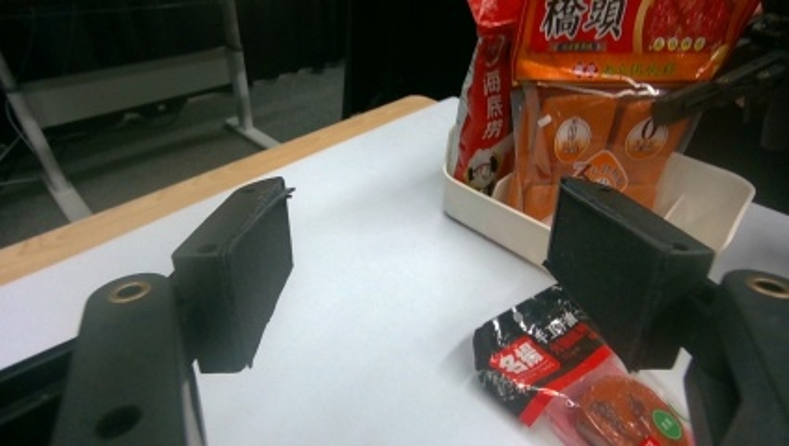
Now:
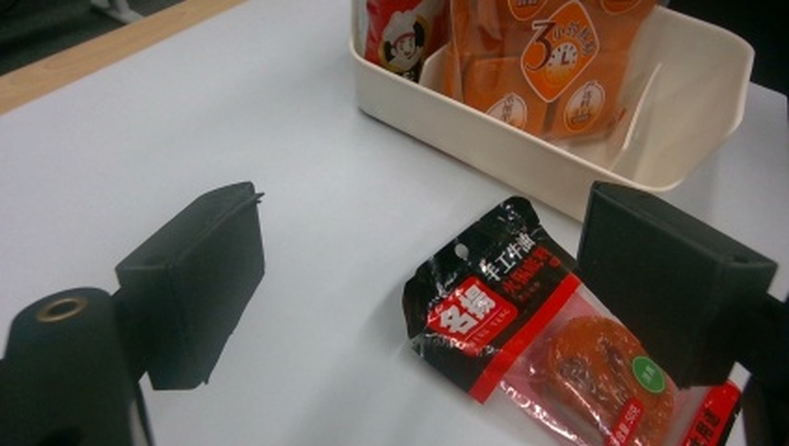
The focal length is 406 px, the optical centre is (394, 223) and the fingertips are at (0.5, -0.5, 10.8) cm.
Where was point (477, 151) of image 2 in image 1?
[533, 249]
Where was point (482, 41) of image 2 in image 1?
[538, 174]
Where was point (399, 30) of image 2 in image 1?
[479, 161]
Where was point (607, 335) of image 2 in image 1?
[633, 391]
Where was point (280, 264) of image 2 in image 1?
[382, 312]
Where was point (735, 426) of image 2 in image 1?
out of view
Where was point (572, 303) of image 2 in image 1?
[605, 365]
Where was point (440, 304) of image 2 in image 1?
[499, 352]
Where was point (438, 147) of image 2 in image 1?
[503, 245]
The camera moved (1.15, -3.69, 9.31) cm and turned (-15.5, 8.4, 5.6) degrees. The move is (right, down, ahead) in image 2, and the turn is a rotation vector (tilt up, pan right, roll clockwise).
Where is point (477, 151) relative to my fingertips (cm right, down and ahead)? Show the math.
In image 1: (533, 249)
Lens distortion: small
With the camera's turn undone = (533, 249) rotated by (15.5, -8.4, -5.6) degrees = (468, 128)
Parallax in y = 128 - 151 = -23 px
Pixels from centre = 128 - 223 = -95 px
Depth = (focal length * move down - pixels from centre * move ahead) / parallax = (406 * (-3.69) - (-95) * 9.31) / (-23) = (-1498.14 - (-884.45)) / (-23) = -613.69 / (-23) = 26.7 cm
Right of the camera = (x - centre x) * depth / focal length = (477 - 394) * 26.7 / 406 = 5.5 cm
Down from the camera = (y - centre y) * depth / focal length = (151 - 223) * 26.7 / 406 = -4.7 cm
Offset = (right, down, depth) - fingertips = (5.5, -4.7, 26.7) - (0.5, -0.5, 10.8) = (5.0, -4.2, 15.9) cm
Is that point where the fingertips would close? no
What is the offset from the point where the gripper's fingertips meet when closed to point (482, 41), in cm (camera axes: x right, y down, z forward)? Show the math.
In image 1: (538, 174)
Lens distortion: small
With the camera's turn undone = (538, 174) rotated by (15.5, -8.4, -5.6) degrees = (471, 48)
Parallax in x = 471 - 482 = -11 px
Pixels from centre = 471 - 394 = 77 px
Depth = (focal length * move right - pixels from centre * move ahead) / parallax = (406 * 1.15 - 77 * 9.31) / (-11) = (466.9 - 716.87) / (-11) = -249.97 / (-11) = 22.7 cm
Right of the camera = (x - centre x) * depth / focal length = (482 - 394) * 22.7 / 406 = 4.9 cm
Down from the camera = (y - centre y) * depth / focal length = (41 - 223) * 22.7 / 406 = -10.2 cm
Offset = (right, down, depth) - fingertips = (4.9, -10.2, 22.7) - (0.5, -0.5, 10.8) = (4.4, -9.7, 11.9) cm
Is that point where the fingertips would close? no
